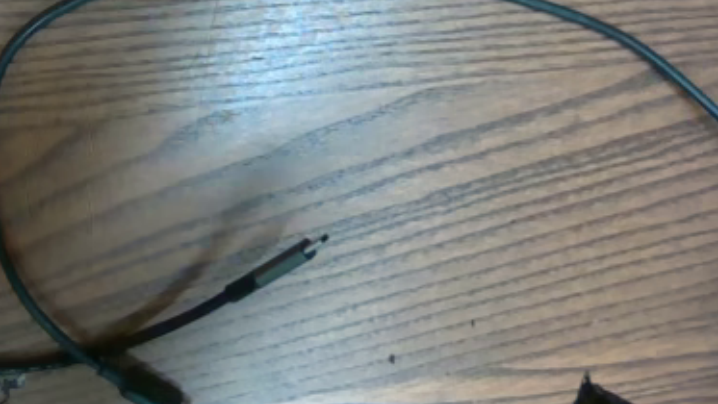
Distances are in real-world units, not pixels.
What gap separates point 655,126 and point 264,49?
0.17m

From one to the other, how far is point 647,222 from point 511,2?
0.366 feet

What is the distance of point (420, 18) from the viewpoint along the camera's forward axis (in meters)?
0.24

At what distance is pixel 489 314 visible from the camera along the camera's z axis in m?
0.27

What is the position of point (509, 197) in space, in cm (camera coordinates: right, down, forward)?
(6.0, -0.2, 26.4)

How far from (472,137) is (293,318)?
0.10 metres

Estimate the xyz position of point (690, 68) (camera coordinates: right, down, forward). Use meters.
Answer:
(0.134, -0.055, 0.276)

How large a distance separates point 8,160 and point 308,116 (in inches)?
4.36

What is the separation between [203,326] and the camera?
0.24m

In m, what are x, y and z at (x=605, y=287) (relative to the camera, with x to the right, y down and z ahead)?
(0.104, 0.037, 0.284)

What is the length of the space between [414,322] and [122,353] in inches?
4.64

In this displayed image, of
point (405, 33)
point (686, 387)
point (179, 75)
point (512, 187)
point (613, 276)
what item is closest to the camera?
point (179, 75)

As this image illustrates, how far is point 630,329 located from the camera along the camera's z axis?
0.957 feet

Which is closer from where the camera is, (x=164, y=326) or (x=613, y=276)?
(x=164, y=326)

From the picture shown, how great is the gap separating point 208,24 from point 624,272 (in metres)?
0.20

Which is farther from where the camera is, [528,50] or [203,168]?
[528,50]

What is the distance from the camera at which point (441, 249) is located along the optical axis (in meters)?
0.26

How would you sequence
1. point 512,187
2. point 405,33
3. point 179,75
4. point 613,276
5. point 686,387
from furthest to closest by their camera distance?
1. point 686,387
2. point 613,276
3. point 512,187
4. point 405,33
5. point 179,75

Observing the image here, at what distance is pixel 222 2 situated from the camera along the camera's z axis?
8.67 inches

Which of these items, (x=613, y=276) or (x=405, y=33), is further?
(x=613, y=276)

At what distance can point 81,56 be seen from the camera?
210 millimetres

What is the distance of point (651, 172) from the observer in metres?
0.28

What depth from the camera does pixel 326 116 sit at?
0.780 ft
